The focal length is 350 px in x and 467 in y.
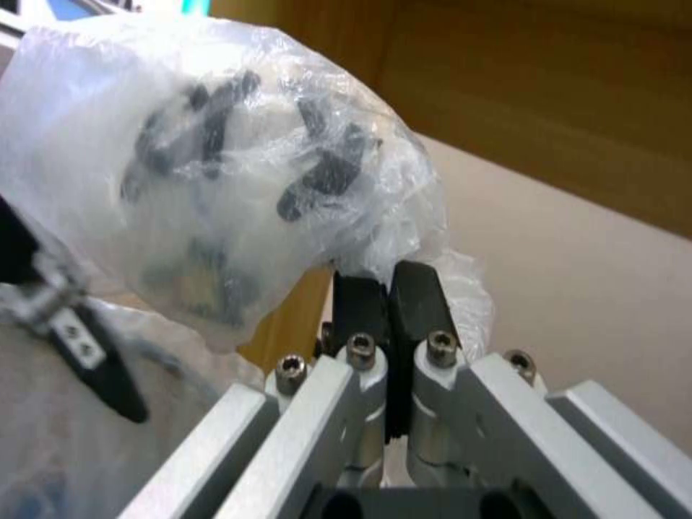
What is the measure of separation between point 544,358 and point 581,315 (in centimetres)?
10.2

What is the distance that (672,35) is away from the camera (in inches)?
17.66

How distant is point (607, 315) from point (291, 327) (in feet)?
2.087

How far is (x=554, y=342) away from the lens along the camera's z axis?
75.5 centimetres

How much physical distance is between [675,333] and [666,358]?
39 millimetres

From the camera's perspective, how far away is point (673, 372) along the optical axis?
66.6 cm

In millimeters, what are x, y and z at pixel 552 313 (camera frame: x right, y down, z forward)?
(446, 88, 753)

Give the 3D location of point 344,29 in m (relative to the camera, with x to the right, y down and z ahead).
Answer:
(-0.001, -0.252, 0.511)

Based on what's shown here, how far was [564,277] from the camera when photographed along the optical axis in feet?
2.419

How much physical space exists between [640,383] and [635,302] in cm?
12.3

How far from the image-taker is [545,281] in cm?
75.4

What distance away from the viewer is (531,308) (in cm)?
77.1

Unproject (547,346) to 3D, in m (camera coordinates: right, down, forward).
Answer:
(0.443, 0.142, 0.762)

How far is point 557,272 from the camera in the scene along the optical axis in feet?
2.436

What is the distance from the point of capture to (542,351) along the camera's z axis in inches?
30.02

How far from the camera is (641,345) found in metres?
0.686

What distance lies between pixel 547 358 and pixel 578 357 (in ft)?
0.187
